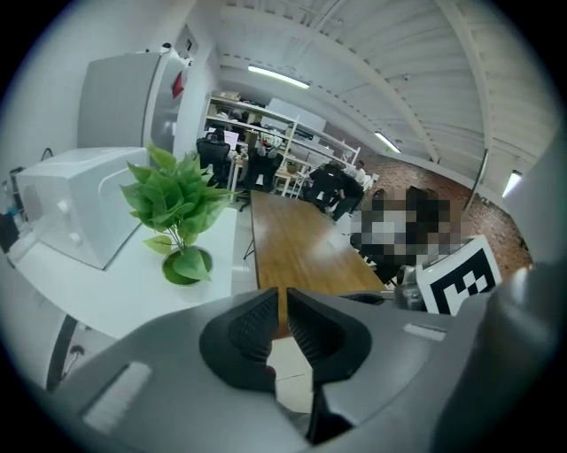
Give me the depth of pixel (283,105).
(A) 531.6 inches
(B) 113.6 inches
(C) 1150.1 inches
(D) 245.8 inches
B
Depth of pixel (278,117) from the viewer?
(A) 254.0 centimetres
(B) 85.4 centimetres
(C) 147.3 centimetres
A
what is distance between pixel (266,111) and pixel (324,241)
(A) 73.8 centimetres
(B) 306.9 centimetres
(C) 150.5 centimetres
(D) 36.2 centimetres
B
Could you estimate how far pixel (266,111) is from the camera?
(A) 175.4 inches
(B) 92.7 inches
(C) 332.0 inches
B
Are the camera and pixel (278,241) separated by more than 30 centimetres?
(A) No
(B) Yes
B
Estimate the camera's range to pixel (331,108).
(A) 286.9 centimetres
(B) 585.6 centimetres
A
